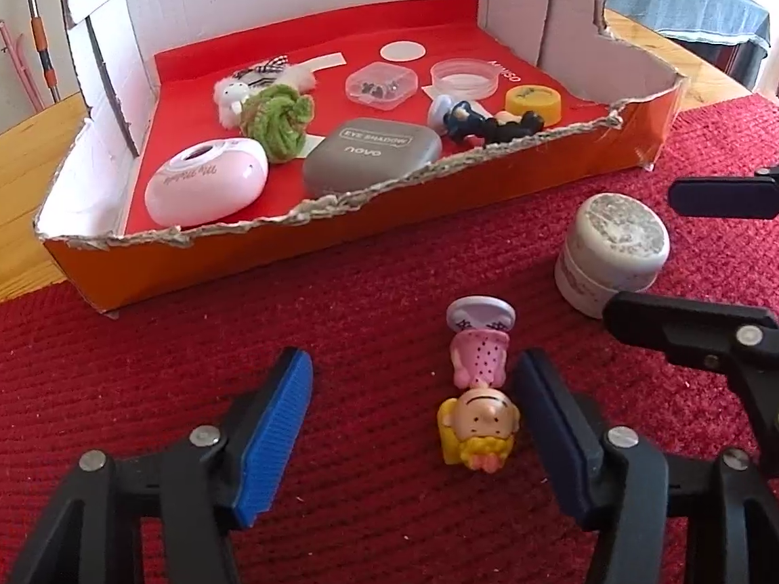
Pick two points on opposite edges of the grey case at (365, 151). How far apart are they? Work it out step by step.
Real size ≈ 5.4 cm
Opposite edges: (303, 170), (433, 131)
Apparent size = √((433 − 303)² + (170 − 131)²) = 136 px
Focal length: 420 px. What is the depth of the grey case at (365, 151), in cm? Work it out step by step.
Depth = focal length × real size ÷ apparent size = 420 × 5.4 ÷ 136 = 16.7 cm
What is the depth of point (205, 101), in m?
0.23
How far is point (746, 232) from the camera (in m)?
0.16
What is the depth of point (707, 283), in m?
0.14
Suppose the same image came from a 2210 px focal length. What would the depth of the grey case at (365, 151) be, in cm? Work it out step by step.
Depth = focal length × real size ÷ apparent size = 2210 × 5.4 ÷ 136 = 87.8 cm
